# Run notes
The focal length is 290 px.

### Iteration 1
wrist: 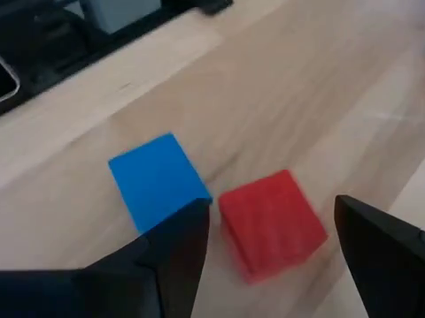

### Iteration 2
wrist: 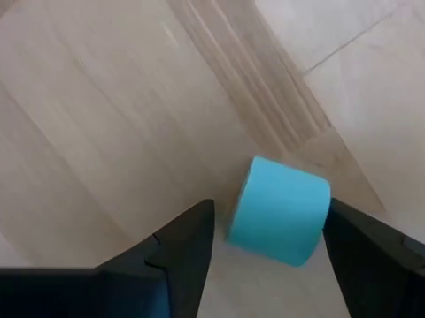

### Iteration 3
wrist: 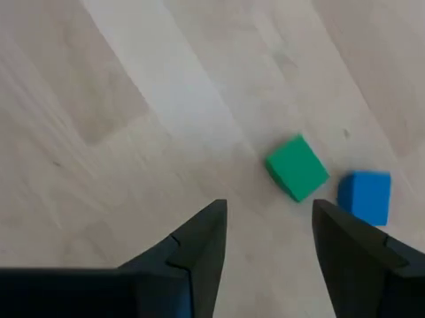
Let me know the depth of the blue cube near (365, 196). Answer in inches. 7.5 in
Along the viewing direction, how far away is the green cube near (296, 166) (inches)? 7.4 in
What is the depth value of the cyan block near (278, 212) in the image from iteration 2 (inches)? 3.6 in
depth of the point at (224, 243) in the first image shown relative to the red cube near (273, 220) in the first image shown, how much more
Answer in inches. 1.1 in
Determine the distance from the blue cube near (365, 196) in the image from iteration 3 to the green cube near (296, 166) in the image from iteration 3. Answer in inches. 2.1 in
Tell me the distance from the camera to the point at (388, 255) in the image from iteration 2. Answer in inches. 2.4 in
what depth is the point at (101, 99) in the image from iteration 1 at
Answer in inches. 6.7 in
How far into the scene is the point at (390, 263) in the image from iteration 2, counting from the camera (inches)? 2.4 in
